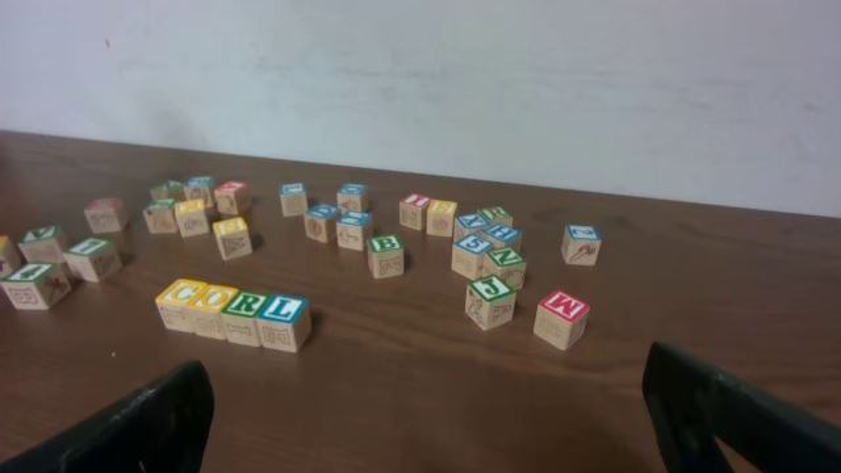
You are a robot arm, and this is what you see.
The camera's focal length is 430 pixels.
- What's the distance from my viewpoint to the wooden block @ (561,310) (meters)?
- Seen from the camera, the wooden block @ (561,310) lies at a depth of 0.33 m.
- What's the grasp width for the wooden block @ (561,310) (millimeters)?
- The width of the wooden block @ (561,310) is 39 mm.
